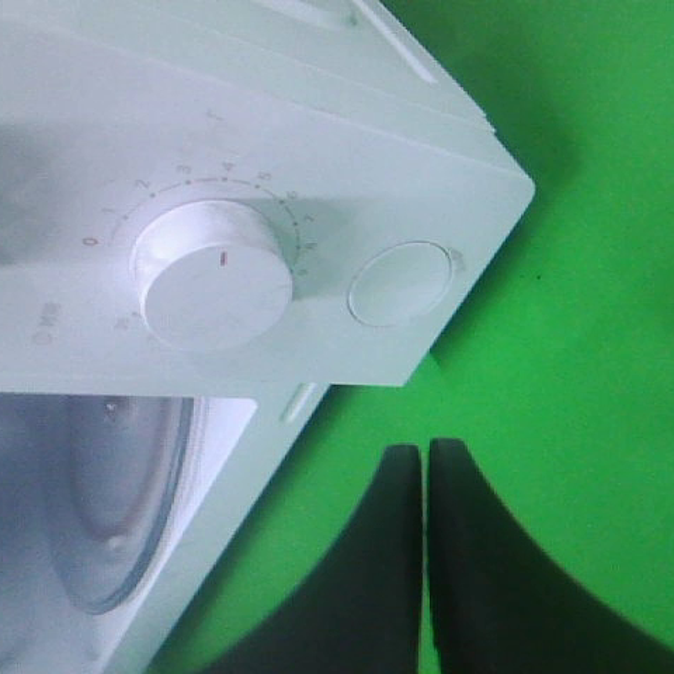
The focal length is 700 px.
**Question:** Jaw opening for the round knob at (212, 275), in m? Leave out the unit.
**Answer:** 0.034

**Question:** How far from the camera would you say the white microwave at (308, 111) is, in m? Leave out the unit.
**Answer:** 0.164

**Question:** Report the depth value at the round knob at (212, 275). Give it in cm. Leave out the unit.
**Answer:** 16.3

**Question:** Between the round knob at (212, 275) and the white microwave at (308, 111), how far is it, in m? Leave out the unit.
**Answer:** 0.044

